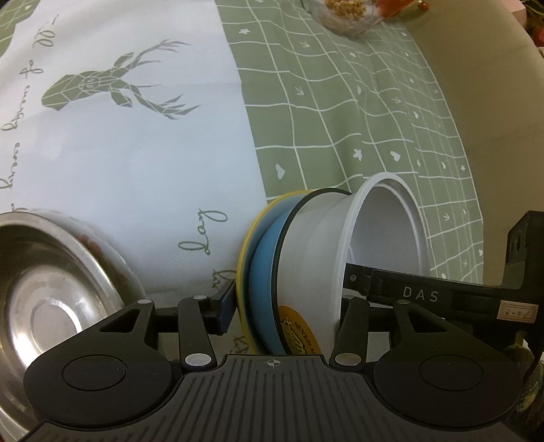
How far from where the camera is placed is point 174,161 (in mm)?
201

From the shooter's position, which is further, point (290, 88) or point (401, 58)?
point (401, 58)

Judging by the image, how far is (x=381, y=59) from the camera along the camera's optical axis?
365mm

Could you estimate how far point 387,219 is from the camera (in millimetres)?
170

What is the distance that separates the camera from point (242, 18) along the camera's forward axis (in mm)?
259

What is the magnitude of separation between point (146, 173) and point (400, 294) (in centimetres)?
20.3

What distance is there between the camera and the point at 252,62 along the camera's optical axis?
0.816 feet

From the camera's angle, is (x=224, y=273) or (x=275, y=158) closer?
(x=224, y=273)

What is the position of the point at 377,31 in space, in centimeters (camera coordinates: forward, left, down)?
(40.2, -23.5, -42.8)

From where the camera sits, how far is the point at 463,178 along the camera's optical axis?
425 mm

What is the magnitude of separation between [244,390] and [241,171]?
0.195m

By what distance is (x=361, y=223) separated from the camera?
0.184 m

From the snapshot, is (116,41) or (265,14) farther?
(265,14)

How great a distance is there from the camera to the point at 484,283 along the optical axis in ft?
1.356

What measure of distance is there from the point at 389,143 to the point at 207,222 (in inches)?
10.37

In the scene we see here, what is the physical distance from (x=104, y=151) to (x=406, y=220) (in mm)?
242

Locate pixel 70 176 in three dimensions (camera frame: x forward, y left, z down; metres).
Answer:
(0.161, 0.166, -0.041)

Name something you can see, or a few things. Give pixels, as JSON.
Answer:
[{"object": "nested bowls", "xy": [306, 265]}]
